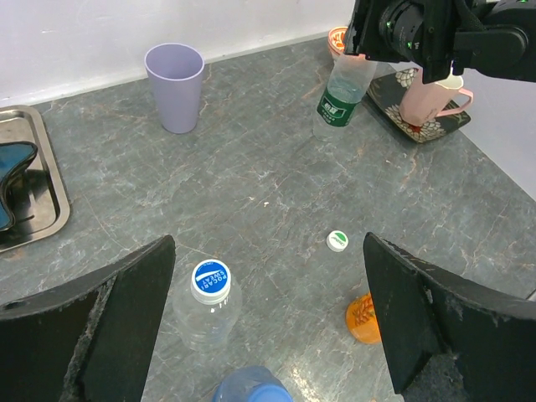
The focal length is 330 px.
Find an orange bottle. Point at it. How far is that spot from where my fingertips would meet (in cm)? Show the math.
Where the fingertips would meet: at (269, 243), depth ≈ 14.9 cm
Orange bottle: at (362, 322), depth ≈ 41.8 cm
Ahead = object depth - fingertip depth = 41.8 - 14.9 = 26.9 cm
Right of the fingertips ≈ 11.6 cm
Down from the fingertips ≈ 13.6 cm
Total distance = √(ahead² + right² + down²) = √(26.9² + 11.6² + 13.6²) = 32.3 cm
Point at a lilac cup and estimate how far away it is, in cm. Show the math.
Position in the image: (173, 64)
Opposite edges: (174, 43), (174, 132)
Span in the image = 132 - 43 = 89 px
True span ≈ 14.2 cm
Depth = focal length × true span / span in the image = 330 × 14.2 / 89 = 52.7 cm
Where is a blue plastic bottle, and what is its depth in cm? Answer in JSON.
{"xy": [252, 384], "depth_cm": 22.4}
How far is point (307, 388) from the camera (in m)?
0.410
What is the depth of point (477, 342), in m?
0.068
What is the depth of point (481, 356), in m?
0.067
